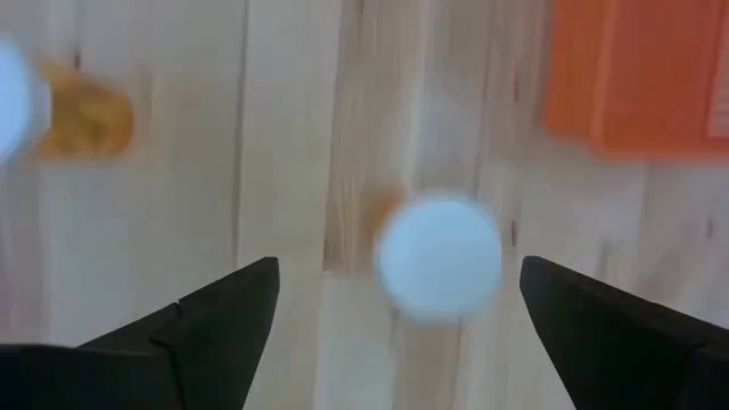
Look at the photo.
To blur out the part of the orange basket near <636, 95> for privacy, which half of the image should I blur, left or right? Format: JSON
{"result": "right"}
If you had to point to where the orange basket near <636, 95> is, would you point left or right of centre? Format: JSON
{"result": "right"}
